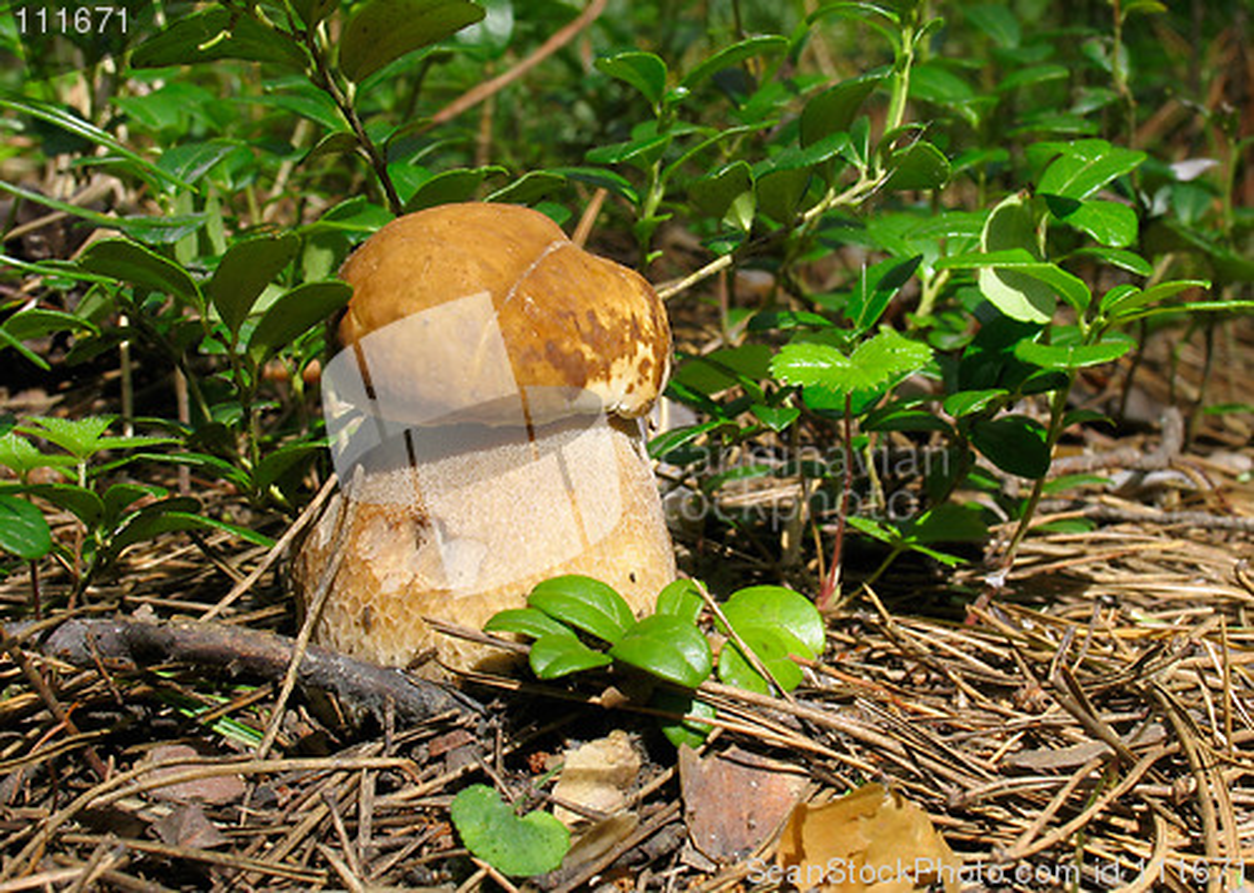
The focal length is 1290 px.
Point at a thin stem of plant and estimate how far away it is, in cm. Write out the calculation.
Location: (841, 517)
Edges: (828, 608), (851, 392)
Size in the image = √((851 − 828)² + (608 − 392)²) = 217 px
Physical size ≈ 5.1 cm
Distance = focal length × physical size ÷ size in the image = 1290 × 5.1 ÷ 217 = 30.3 cm
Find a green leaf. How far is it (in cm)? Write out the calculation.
Location: (216, 41)
Edges: (131, 53), (294, 41)
Size in the image = √((294 − 131)² + (53 − 41)²) = 163 px
Physical size ≈ 3.3 cm
Distance = focal length × physical size ÷ size in the image = 1290 × 3.3 ÷ 163 = 26.1 cm
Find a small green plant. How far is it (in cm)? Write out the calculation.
Location: (668, 640)
Edges: (485, 625), (821, 650)
Size in the image = √((821 − 485)² + (650 − 625)²) = 337 px
Physical size ≈ 6.5 cm
Distance = focal length × physical size ÷ size in the image = 1290 × 6.5 ÷ 337 = 24.9 cm
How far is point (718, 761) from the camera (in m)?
0.24
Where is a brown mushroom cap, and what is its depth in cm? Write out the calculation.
Location: (522, 322)
Edges: (344, 279), (668, 352)
Size in the image = √((668 − 344)² + (352 − 279)²) = 332 px
Physical size ≈ 6.4 cm
Distance = focal length × physical size ÷ size in the image = 1290 × 6.4 ÷ 332 = 24.9 cm
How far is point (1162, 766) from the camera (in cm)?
25.1
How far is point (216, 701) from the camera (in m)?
0.26
